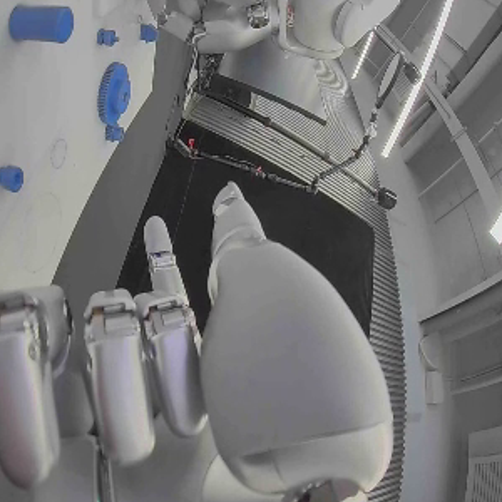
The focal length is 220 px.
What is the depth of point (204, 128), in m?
1.04
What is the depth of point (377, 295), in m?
1.43
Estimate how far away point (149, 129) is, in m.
0.45
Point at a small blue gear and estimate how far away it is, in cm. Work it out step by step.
Location: (114, 89)
Edge pixels: (108, 140), (118, 62)
Apparent span = √((118 - 108)² + (140 - 62)²) = 79 px
Actual span ≈ 7.9 cm
Depth = focal length · actual span / apparent span = 220 · 7.9 / 79 = 22.0 cm
